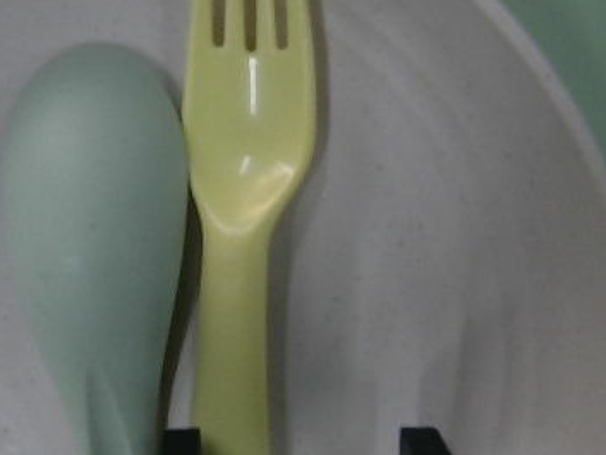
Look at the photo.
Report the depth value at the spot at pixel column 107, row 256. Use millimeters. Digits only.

141

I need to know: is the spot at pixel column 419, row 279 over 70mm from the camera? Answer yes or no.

Yes.

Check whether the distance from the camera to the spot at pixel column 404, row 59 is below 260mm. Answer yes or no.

Yes.

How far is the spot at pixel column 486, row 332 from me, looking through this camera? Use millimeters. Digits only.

159

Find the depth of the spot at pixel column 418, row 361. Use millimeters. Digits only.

163

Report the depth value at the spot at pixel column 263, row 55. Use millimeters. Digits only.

146

